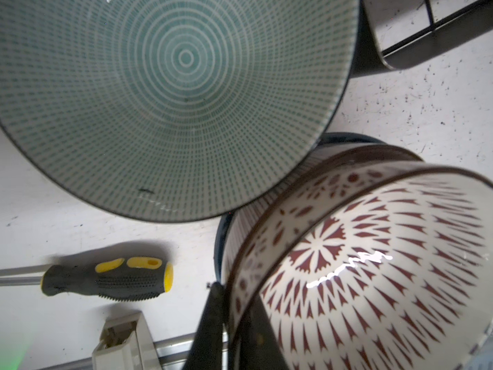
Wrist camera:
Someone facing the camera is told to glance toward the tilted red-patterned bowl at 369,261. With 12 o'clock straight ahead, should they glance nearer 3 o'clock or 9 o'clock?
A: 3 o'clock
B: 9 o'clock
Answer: B: 9 o'clock
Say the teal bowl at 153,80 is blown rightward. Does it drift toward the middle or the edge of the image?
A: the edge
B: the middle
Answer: B: the middle
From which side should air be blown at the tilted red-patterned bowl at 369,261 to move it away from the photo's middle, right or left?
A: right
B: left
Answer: B: left
